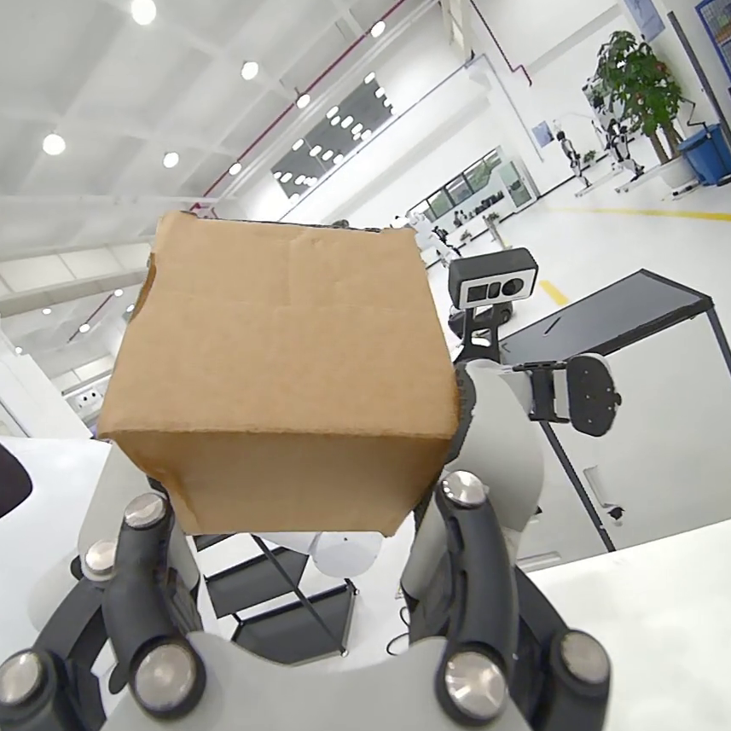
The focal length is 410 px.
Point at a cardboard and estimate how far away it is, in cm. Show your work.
Location: (283, 383)
Edge pixels: (114, 368), (456, 392)
Apparent size = √((456 - 114)² + (392 - 368)²) = 343 px
True size ≈ 7.9 cm
Distance from the camera = focal length × true size / apparent size = 410 × 7.9 / 343 = 9.4 cm
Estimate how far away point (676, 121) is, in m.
3.87
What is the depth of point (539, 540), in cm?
104.5
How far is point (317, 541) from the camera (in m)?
0.58
